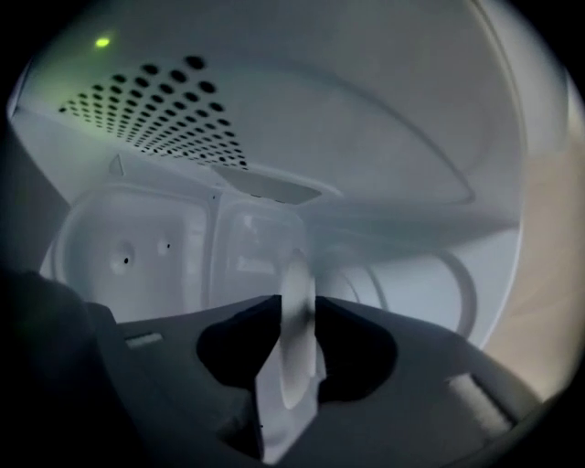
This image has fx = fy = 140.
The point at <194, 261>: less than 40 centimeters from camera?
Yep.
